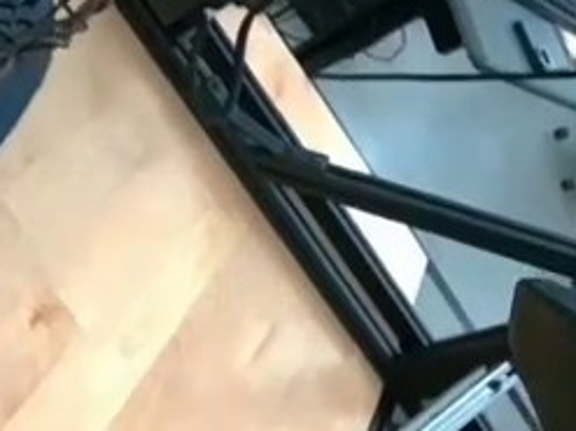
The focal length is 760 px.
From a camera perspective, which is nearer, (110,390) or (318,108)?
(110,390)

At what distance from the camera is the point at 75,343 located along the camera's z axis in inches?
16.30

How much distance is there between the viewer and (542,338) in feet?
0.345

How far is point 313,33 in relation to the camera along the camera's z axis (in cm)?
178.1

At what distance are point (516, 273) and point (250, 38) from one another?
2.687 metres

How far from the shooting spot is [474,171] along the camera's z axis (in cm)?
332.8

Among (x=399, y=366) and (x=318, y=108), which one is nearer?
(x=399, y=366)

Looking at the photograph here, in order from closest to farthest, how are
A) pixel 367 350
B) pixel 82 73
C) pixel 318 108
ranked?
pixel 82 73 < pixel 367 350 < pixel 318 108

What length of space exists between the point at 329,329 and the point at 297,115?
0.191 meters

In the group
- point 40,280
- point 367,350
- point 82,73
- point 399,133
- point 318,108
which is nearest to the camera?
point 40,280

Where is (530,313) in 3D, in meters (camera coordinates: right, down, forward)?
(0.032, 0.013, 0.108)

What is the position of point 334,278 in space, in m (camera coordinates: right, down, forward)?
(0.035, 0.050, 0.620)

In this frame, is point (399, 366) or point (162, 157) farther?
point (399, 366)

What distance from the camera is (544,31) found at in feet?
3.777

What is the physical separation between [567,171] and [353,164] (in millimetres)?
3881

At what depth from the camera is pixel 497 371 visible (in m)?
0.600

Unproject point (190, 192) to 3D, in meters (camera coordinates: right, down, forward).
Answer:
(-0.071, -0.017, 0.536)

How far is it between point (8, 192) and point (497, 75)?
705 millimetres

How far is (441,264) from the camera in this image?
2744 mm

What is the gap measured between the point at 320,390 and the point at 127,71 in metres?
0.277

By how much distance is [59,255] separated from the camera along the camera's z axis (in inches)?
16.71

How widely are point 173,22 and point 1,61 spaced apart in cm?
25.7

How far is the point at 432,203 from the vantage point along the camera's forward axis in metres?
0.557
